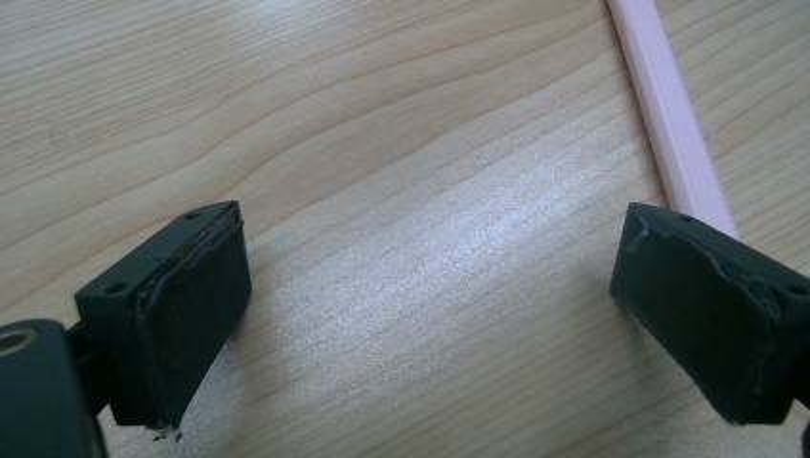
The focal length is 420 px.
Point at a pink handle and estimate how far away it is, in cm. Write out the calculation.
Location: (692, 187)
Opposite edges: (648, 128), (691, 112)
Size in the image = √((691 − 648)² + (128 − 112)²) = 46 px
Real size ≈ 1.2 cm
Distance = focal length × real size / size in the image = 420 × 1.2 / 46 = 11.0 cm
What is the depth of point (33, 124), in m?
0.117
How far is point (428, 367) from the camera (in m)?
0.094
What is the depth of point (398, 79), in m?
0.127
